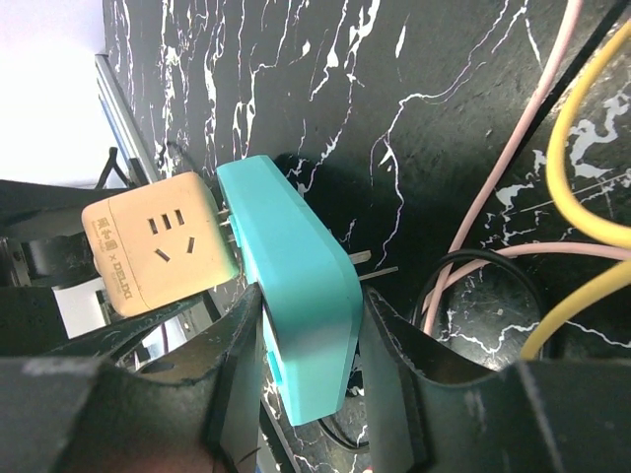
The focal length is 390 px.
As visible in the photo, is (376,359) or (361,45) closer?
(376,359)

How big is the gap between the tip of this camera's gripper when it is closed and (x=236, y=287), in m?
0.192

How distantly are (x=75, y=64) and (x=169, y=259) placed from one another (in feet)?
1.904

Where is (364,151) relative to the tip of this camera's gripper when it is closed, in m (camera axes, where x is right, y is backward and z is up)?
(0.021, -0.017, 0.058)

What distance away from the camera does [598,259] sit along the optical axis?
10.3cm

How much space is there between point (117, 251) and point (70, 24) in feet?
1.781

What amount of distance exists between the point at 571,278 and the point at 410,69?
0.285ft

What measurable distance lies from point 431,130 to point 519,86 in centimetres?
3.3

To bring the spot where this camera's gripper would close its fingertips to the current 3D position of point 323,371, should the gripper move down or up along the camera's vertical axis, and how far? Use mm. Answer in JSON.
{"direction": "down", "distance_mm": 32}

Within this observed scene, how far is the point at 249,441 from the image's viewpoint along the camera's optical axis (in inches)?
3.74

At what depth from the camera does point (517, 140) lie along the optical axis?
0.111 meters

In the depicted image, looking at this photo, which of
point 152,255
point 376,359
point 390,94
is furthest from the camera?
point 152,255

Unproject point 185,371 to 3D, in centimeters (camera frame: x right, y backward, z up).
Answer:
(-2.4, -6.8, -2.3)

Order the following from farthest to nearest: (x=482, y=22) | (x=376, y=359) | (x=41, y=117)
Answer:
(x=41, y=117), (x=482, y=22), (x=376, y=359)

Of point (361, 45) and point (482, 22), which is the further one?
point (361, 45)

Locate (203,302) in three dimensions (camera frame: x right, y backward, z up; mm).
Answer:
(-121, -402, -64)

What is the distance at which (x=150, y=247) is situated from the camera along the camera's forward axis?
0.175 meters

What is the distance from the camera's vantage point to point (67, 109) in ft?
2.089

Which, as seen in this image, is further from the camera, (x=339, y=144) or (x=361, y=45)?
(x=339, y=144)

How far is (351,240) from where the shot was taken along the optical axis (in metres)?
0.188

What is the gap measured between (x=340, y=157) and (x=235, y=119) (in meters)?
0.111

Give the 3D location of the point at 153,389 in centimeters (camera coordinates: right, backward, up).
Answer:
(-1.9, -4.4, -1.7)

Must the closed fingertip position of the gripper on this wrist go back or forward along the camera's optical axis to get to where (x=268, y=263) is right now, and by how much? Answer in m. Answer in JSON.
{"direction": "back", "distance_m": 0.020}

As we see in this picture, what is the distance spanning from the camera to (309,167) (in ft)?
0.661

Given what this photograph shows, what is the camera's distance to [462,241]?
136 millimetres

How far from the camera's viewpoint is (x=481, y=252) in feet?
0.419

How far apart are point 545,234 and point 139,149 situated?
48.9 centimetres
